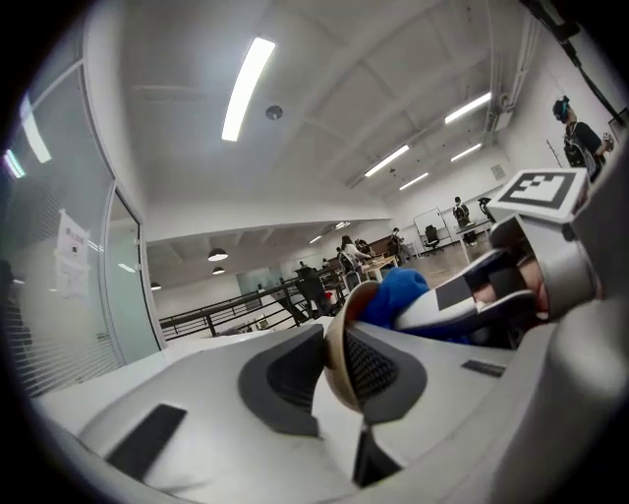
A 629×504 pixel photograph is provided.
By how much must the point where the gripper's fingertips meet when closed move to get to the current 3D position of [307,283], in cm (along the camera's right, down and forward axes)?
(-22.4, 43.7, 187.6)

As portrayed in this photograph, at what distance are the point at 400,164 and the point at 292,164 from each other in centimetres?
339.1

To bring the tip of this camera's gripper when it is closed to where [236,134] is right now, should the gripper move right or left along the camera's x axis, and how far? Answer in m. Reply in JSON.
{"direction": "left", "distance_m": 0.976}

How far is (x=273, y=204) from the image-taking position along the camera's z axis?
2.75 metres

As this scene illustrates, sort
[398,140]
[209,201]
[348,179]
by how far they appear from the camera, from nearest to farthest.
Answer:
[209,201] → [398,140] → [348,179]

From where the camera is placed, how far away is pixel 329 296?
6.738 feet

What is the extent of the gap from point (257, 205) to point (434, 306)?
287.9cm

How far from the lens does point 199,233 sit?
5.903 ft

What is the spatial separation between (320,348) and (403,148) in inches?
141.66

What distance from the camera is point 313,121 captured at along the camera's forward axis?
2112mm

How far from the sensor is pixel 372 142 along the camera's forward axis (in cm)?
298.3

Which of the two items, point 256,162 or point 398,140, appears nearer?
point 256,162

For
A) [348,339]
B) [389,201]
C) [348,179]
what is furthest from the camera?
[389,201]

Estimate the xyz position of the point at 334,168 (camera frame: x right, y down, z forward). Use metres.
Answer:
(0.293, -1.999, 3.468)

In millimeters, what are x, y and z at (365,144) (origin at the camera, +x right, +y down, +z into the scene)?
(985, -2438, 2994)

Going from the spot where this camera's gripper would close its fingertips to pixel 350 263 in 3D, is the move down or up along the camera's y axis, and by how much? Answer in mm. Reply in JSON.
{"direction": "down", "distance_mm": 213}

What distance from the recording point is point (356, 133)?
2.63 meters

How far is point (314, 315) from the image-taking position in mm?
1986

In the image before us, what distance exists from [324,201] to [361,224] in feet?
7.66

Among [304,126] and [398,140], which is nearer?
[304,126]

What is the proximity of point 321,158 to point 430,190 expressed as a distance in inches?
179.80

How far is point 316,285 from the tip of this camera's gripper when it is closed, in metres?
1.94

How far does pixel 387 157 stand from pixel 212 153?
3.35 meters

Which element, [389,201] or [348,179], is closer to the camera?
[348,179]

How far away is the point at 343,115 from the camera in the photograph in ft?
7.08

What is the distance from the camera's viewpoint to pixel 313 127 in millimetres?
2266

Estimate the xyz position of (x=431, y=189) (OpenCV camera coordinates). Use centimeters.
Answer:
(425.4, -229.4, 481.1)
